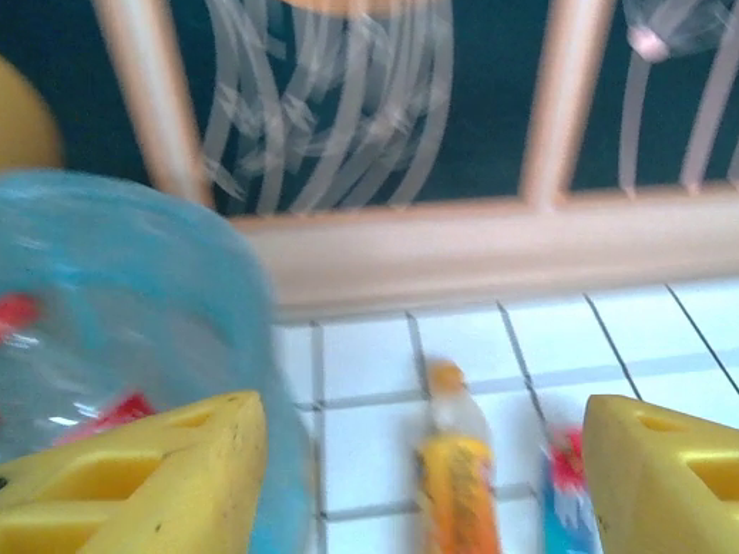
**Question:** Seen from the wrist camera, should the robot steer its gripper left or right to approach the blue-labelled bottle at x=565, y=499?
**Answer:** Right

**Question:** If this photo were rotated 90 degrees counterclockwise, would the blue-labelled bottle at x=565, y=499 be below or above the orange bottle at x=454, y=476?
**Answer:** Above

